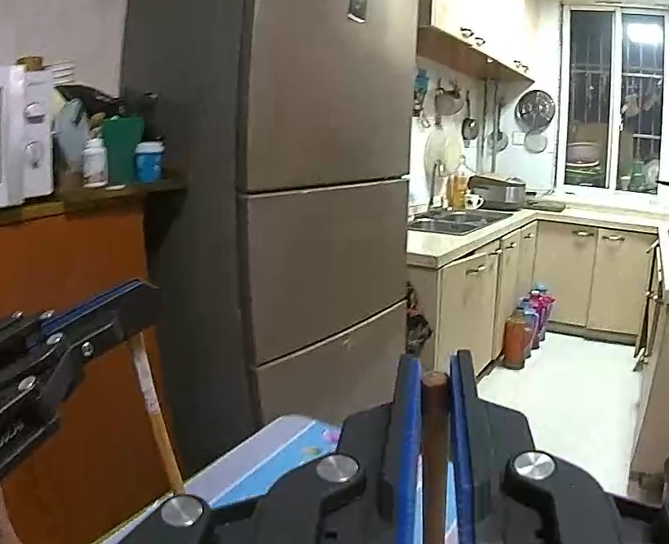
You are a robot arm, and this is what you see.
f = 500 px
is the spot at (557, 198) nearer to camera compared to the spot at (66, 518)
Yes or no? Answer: No.
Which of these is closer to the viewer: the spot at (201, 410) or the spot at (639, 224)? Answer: The spot at (201, 410).
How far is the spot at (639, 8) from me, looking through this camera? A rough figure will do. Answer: 259 centimeters.
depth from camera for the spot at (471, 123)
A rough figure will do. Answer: 314 centimeters.
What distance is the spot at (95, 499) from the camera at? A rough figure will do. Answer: 97 centimeters.
